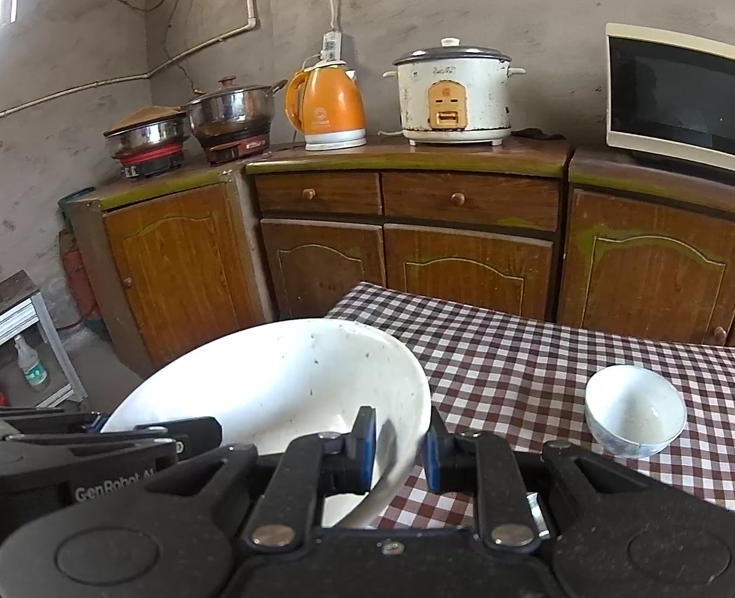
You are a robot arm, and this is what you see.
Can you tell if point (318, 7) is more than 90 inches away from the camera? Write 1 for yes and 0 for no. 0
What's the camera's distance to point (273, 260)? 110.9 centimeters or so.
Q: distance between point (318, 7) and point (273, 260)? 93.5 centimeters
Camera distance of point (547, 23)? Looks like 87.6 centimeters.
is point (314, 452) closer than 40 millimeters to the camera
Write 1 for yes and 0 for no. 0
